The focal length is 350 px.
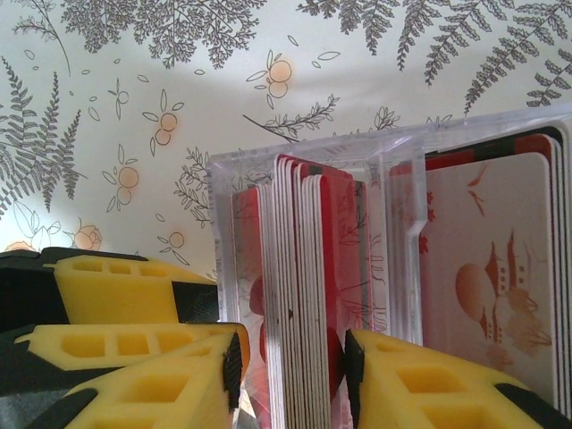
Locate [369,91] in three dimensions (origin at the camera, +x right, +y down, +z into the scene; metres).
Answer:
(0.033, -0.051, 0.143)

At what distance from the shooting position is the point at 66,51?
0.19 meters

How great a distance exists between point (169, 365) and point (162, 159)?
12.6cm

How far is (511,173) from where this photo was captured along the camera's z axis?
0.217ft

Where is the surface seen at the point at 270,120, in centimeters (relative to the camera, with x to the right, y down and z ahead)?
(-0.8, -4.2, 15.7)

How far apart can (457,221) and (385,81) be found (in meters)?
0.08

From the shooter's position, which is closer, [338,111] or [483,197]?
[483,197]

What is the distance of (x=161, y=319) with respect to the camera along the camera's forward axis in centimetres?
13.8

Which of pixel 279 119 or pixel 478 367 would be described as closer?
pixel 478 367

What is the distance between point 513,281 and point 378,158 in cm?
8.1

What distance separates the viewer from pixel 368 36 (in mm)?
142

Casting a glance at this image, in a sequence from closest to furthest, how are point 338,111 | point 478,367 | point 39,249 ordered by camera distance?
point 478,367
point 338,111
point 39,249

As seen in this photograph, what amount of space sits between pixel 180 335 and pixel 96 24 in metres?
0.17

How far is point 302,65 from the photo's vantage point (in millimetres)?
151

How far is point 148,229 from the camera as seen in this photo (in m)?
0.18

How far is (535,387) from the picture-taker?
0.206 ft

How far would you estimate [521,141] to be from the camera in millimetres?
65
